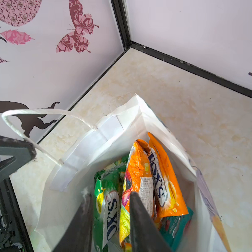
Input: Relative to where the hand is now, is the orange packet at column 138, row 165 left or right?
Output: right
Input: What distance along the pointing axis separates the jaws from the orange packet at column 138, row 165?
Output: 8.4 cm
